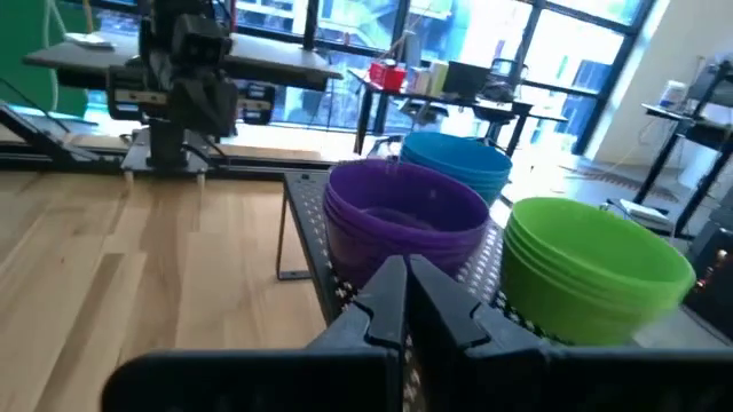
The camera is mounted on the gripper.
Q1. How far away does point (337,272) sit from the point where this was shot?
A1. Approx. 26.6 cm

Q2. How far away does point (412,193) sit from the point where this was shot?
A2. Approx. 31.6 cm

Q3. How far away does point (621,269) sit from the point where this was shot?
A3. Approx. 28.3 cm

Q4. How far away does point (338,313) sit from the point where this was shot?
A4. Approx. 23.4 cm

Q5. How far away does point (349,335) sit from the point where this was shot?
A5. Approx. 6.1 cm

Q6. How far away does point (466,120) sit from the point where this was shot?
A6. Approx. 359.3 cm

